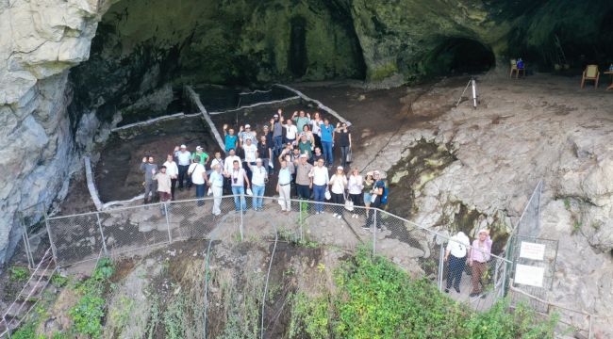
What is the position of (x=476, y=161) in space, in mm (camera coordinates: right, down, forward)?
(4160, -196, 13781)

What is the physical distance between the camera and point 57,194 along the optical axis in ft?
47.6

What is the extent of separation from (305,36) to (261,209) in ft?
38.7

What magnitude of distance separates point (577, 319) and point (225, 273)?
7.16 meters

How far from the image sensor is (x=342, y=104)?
770 inches

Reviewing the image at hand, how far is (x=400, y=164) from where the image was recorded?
14.8 m

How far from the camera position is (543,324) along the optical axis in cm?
1039

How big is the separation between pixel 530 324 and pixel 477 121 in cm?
643

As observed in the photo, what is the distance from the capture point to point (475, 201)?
42.1 feet

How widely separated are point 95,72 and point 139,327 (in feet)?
29.3

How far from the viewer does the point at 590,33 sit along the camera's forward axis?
20094 millimetres

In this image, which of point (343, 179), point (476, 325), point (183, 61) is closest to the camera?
point (476, 325)

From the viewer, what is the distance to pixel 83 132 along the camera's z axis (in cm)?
1688

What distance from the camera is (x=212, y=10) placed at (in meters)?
21.7

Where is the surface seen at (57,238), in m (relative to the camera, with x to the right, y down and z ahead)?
(-5.60, 1.56, 12.71)

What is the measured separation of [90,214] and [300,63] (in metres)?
13.4

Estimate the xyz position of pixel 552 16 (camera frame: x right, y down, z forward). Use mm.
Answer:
(8421, -5253, 19328)

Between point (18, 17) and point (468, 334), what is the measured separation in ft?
36.1

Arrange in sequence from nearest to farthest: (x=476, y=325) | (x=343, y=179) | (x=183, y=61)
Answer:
(x=476, y=325)
(x=343, y=179)
(x=183, y=61)

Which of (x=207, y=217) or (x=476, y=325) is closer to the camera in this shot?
(x=476, y=325)

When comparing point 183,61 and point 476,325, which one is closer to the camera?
point 476,325

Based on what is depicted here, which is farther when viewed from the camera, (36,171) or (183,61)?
(183,61)

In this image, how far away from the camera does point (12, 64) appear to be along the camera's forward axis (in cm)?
1164
